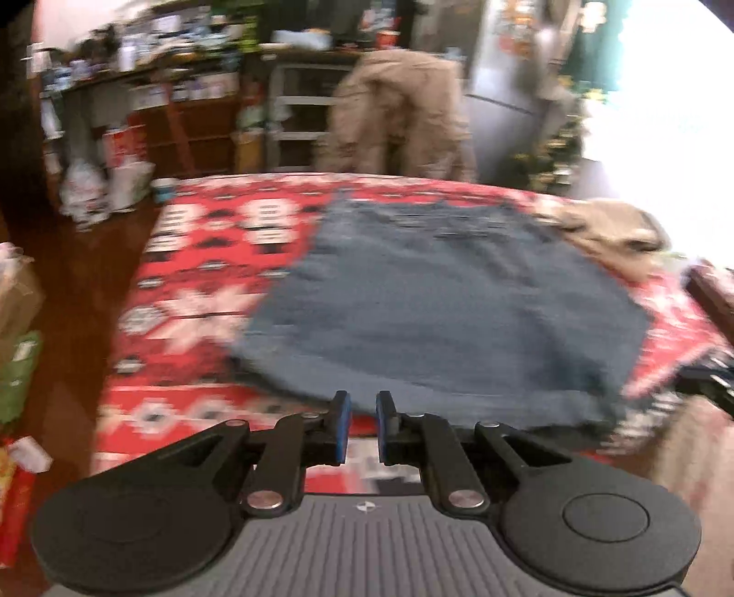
Q: Based on this photo, what's the distance between the surface at <418, 109> and the surface at <97, 166>?
A. 394.4 centimetres B. 185.9 centimetres
A: B. 185.9 centimetres
Q: Based on this photo, what's the distance between the surface at <399, 369> and the surface at <205, 253>?
A. 15.4 centimetres B. 39.9 centimetres C. 24.8 centimetres
A: C. 24.8 centimetres
Q: Based on this photo, what's the distance between the surface at <397, 421> and the surface at <210, 201>?
A. 44.9 centimetres B. 86.9 centimetres
A: A. 44.9 centimetres
Q: how far away is the surface at <418, 109> from the camera in this shot
A. 99.9 centimetres B. 53.5 centimetres C. 15.3 centimetres D. 28.6 centimetres
A: A. 99.9 centimetres
Q: Does the surface at <399, 369> fall at a range of less than 20 centimetres from the camera?
A. No B. Yes
A: A. No
Q: What depth would a depth sensor at the camera report for the surface at <397, 421>?
A. 15.6 centimetres B. 11.1 centimetres C. 7.9 centimetres
A: B. 11.1 centimetres
